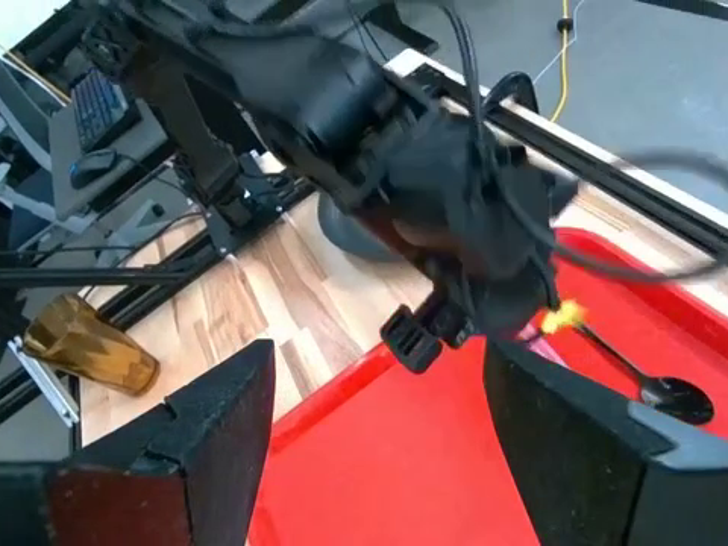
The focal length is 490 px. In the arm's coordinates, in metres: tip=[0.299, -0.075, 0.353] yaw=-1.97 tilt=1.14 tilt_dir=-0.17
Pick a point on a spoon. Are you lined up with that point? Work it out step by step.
Spoon: at (655, 384)
Where the gripper would land if lowered vertically: below the image
Error right in the image ≈ 0.106 m
Error up in the image ≈ 0.143 m
Image right, in the arm's axes = (cos(yaw), sin(yaw)) = (cos(-1.97), sin(-1.97)) = (-0.389, -0.921)
Image up, in the arm's axes = (-sin(yaw), cos(yaw)) = (0.921, -0.389)
Move = error right * image right + error up * image up = 0.106 * (-0.389, -0.921) + 0.143 * (0.921, -0.389) = (0.090, -0.153) m
Goal = tip + move = (0.299, -0.075) + (0.090, -0.153) = (0.389, -0.228) m
Distance to move = sqrt(0.090^2 + (-0.153)^2) = 0.178 m
Lined up (within 0.02 m)? 0.178 >= 0.02, so no
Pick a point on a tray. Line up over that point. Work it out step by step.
Tray: at (451, 457)
Where the gripper would land if lowered vertically: below the image
Error right in the image ≈ -0.076 m
Error up in the image ≈ 0.118 m
Image right, in the arm's axes = (cos(yaw), sin(yaw)) = (cos(-1.97), sin(-1.97)) = (-0.389, -0.921)
Image up, in the arm's axes = (-sin(yaw), cos(yaw)) = (0.921, -0.389)
Move = error right * image right + error up * image up = -0.076 * (-0.389, -0.921) + 0.118 * (0.921, -0.389) = (0.138, 0.024) m
Goal = tip + move = (0.299, -0.075) + (0.138, 0.024) = (0.437, -0.051) m
Distance to move = sqrt(0.138^2 + 0.024^2) = 0.140 m
Lined up before the move (within 0.02 m)? 0.140 >= 0.02, so no
